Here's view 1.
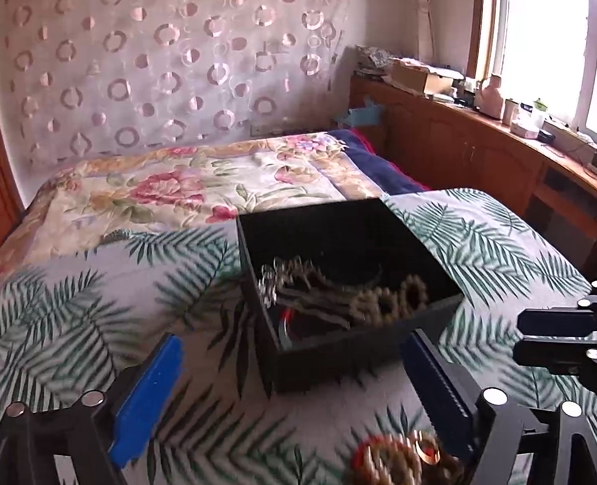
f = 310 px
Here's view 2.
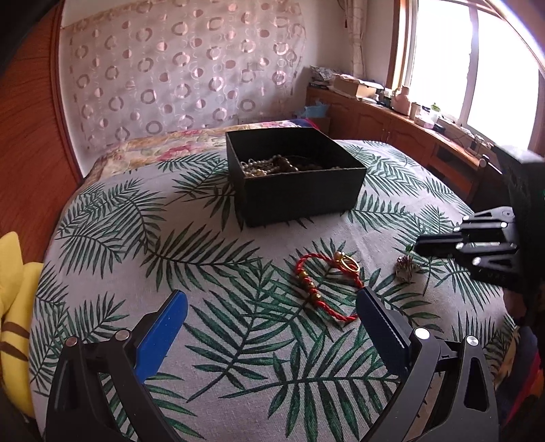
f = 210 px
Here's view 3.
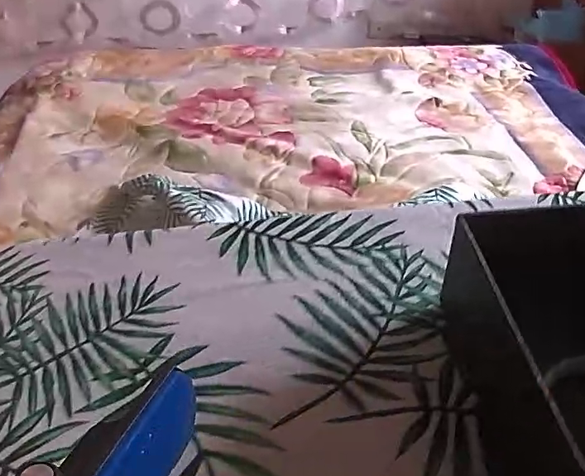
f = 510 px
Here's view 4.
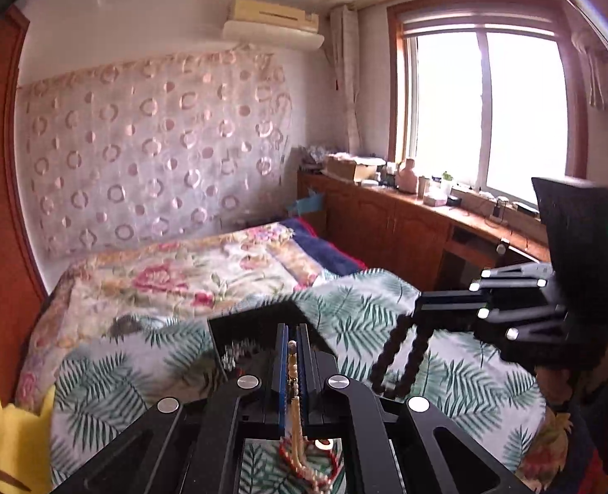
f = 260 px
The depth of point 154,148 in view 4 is 159 cm.
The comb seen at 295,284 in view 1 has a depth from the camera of 24 cm.
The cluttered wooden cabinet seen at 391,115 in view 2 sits 111 cm from the camera.
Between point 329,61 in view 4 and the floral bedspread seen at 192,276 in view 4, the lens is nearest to the floral bedspread seen at 192,276 in view 4.
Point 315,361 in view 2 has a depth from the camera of 12 cm.
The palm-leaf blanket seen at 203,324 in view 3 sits 24 cm from the camera.
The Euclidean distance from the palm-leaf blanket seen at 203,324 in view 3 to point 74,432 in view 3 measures 8 cm.
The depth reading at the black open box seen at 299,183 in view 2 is 18 cm.
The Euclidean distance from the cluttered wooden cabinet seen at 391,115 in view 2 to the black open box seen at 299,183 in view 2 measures 145 cm.
